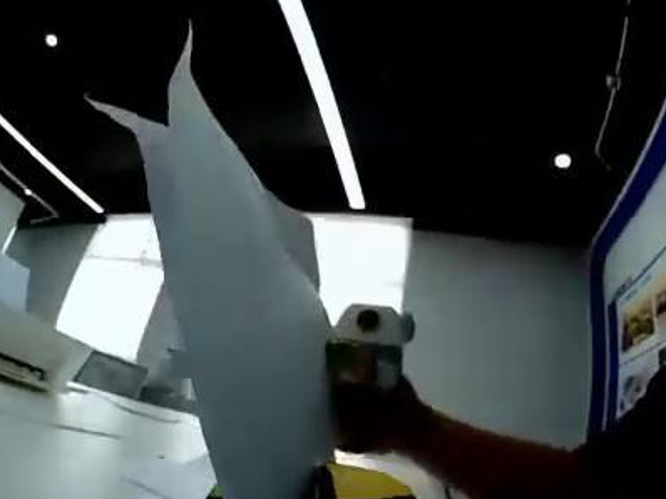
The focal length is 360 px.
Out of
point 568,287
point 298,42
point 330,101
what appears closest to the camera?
point 298,42

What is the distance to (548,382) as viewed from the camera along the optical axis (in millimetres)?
2047

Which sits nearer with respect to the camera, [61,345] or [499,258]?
[61,345]

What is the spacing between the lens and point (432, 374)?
2.309 metres

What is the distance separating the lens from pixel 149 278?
3.367 meters

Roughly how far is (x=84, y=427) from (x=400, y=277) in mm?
2550

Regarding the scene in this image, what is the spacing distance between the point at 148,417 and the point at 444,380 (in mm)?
1993

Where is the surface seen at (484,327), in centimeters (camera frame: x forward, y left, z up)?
(240.0, -113.1, -53.9)

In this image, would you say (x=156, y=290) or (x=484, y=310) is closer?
(x=484, y=310)

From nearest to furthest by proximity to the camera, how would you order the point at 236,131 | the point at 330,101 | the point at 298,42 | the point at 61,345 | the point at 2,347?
the point at 2,347 → the point at 61,345 → the point at 298,42 → the point at 330,101 → the point at 236,131

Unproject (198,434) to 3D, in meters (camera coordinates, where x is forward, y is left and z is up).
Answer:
(0.873, 0.390, -0.534)

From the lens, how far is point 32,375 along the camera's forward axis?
552mm

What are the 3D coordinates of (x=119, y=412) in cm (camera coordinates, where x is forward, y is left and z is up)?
(70.9, 54.4, -40.5)

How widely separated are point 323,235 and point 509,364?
1.904 meters

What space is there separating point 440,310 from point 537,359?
0.846 m

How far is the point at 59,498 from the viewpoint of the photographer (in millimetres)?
167

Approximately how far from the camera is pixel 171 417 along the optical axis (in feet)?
3.401

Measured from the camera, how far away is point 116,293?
11.048 feet

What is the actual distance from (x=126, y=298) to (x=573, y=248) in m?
4.388

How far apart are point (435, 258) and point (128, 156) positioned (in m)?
3.272

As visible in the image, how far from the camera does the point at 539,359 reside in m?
2.163

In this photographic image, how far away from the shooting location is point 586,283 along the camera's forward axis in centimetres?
234.8

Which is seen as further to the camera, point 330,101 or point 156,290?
point 156,290
